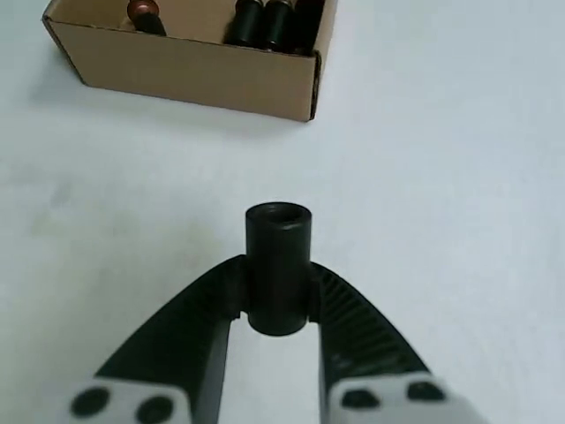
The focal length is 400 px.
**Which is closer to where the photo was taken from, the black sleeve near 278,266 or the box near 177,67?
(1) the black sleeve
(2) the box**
1

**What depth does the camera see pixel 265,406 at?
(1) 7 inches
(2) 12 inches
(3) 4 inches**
1

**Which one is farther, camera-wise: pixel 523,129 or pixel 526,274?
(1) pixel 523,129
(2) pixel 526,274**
1

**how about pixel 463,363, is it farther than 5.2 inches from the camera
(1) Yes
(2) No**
1

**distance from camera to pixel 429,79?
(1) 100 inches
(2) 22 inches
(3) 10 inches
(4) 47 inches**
3

